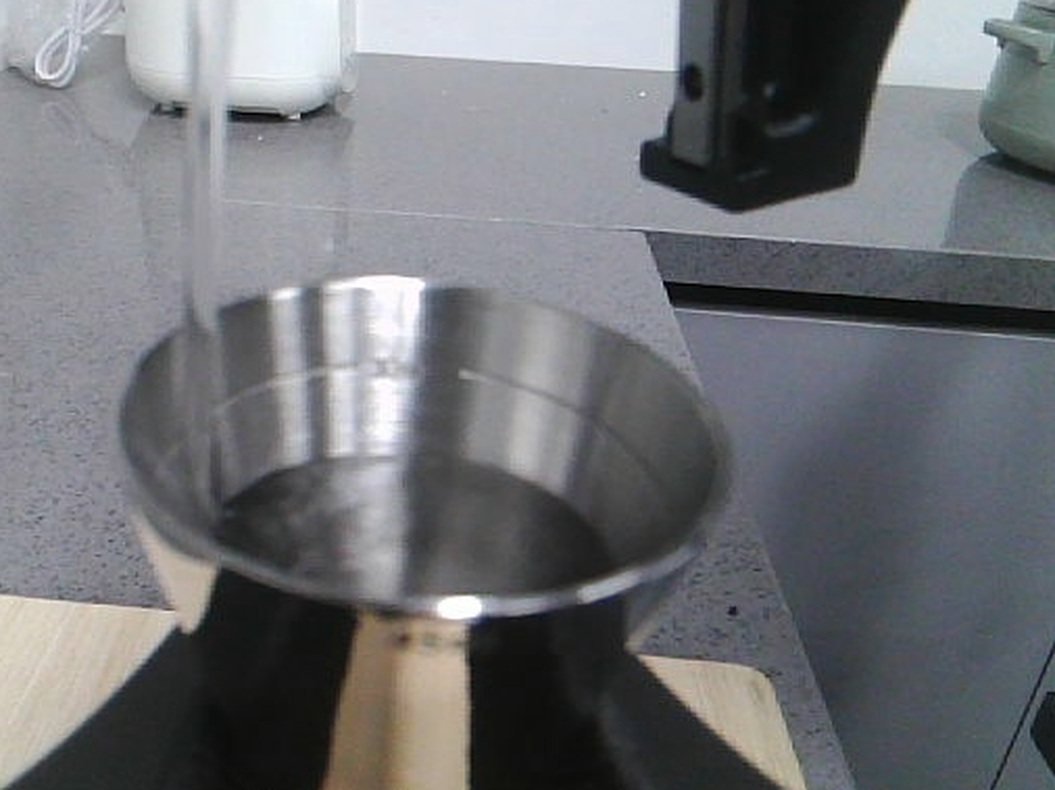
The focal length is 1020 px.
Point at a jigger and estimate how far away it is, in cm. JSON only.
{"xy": [463, 482], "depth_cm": 11.8}
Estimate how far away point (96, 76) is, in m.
1.011
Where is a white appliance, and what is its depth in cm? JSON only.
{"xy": [292, 63], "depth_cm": 86.9}
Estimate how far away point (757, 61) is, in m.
0.115
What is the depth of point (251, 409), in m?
0.112
